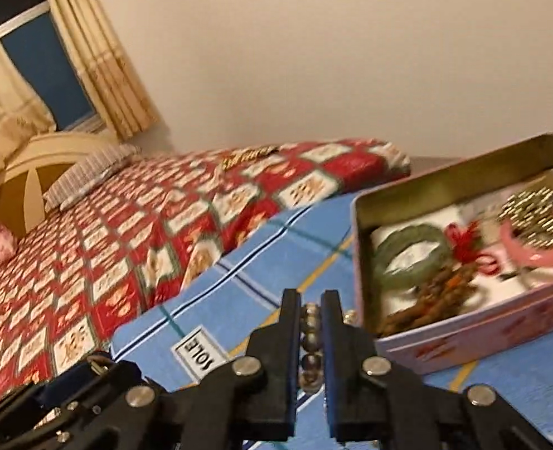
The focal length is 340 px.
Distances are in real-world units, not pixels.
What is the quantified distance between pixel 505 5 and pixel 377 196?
1.060 metres

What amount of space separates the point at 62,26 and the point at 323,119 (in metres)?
1.813

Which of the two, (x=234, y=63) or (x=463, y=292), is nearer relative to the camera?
(x=463, y=292)

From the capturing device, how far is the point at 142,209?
82.0 cm

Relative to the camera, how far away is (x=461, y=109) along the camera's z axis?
1143 mm

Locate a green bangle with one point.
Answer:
(412, 259)

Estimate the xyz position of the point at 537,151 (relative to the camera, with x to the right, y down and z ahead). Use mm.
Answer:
(226, -64, 230)

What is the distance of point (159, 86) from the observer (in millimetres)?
2172

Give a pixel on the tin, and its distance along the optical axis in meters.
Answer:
(527, 314), 0.142 meters

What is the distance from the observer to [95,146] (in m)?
1.891

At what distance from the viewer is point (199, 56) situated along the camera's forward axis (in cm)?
205.9

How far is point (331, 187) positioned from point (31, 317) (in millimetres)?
647

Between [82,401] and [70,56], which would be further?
[70,56]

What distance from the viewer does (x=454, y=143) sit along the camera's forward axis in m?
1.265

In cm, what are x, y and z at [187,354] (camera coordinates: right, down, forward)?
(-8.0, 11.4, 28.0)

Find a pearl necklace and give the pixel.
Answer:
[310,342]

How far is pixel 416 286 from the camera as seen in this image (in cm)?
22.3

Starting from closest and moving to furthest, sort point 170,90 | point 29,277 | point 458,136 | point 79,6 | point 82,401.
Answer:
point 82,401, point 29,277, point 458,136, point 79,6, point 170,90

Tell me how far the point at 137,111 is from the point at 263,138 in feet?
2.839

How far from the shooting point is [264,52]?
1.670 meters
